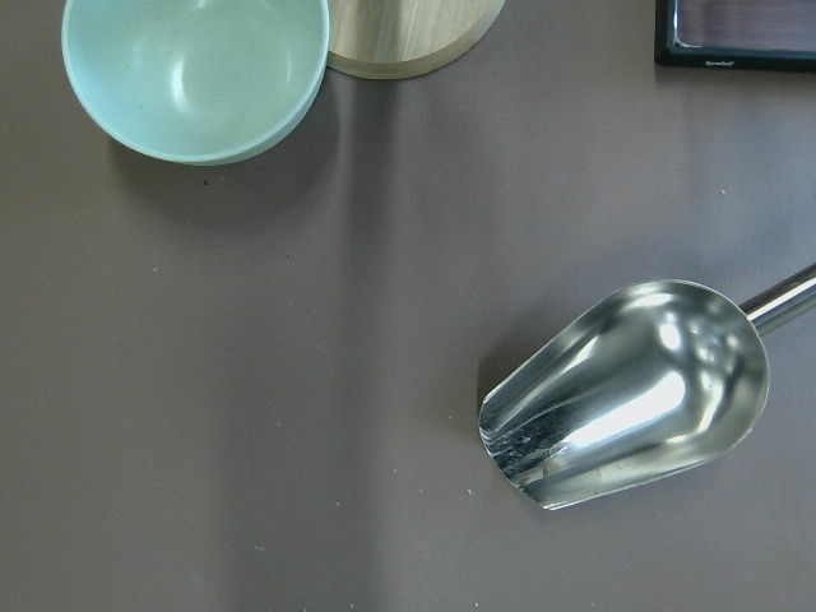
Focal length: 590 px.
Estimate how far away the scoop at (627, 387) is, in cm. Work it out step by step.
True span ~ 14.8 cm
Edge pixels: (481, 434), (763, 344)
Span in pixels = sqrt((763 - 481)**2 + (434 - 344)**2) = 296 px
Depth = focal length * true span / span in pixels = 590 * 14.8 / 296 = 29.5 cm
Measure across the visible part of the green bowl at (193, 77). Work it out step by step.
True span ~ 12.6 cm
Edge pixels: (70, 82), (321, 82)
Span in pixels = 321 - 70 = 251 px
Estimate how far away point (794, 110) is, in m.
0.342
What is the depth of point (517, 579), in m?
0.328
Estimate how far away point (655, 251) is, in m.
0.338
